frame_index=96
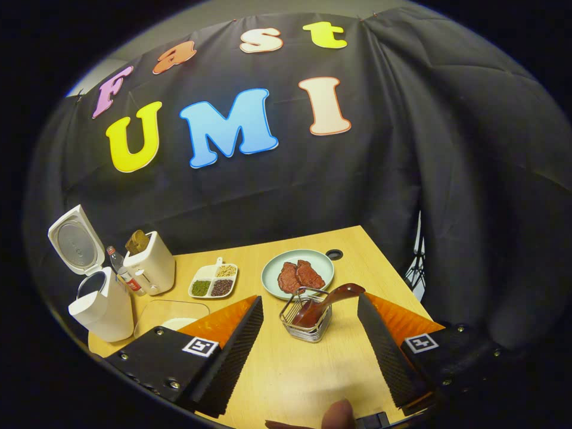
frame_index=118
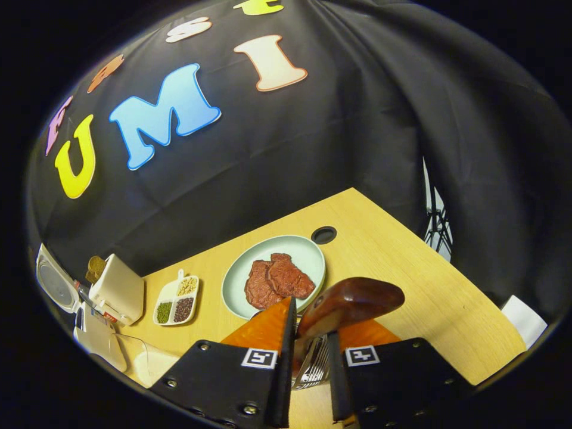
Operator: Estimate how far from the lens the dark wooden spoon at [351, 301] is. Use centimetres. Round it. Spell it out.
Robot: Six centimetres.
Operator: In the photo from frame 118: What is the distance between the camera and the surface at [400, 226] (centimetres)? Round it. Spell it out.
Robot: Thirty-one centimetres.
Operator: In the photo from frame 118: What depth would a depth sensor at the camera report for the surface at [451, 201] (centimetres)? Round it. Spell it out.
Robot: Thirty-eight centimetres.
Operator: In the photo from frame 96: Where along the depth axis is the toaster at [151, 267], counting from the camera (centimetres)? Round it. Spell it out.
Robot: Forty-six centimetres.
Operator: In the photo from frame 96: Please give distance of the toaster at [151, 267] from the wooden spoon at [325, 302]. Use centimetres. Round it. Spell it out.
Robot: Fifty-two centimetres.
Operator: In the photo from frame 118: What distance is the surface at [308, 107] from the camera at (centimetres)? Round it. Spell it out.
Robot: Forty-nine centimetres.
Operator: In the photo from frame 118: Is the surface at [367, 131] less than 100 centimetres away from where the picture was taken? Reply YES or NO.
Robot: YES.
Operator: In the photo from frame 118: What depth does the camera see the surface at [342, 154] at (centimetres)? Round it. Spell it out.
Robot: Fifty-six centimetres.
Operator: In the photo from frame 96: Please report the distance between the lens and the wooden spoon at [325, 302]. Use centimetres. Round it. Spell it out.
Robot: Twenty-seven centimetres.
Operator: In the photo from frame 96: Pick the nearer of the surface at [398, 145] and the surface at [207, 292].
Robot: The surface at [207, 292].
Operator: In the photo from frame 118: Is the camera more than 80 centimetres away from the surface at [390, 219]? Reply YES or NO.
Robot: NO.
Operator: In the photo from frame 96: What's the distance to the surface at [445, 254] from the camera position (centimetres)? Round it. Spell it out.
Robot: Fifty centimetres.
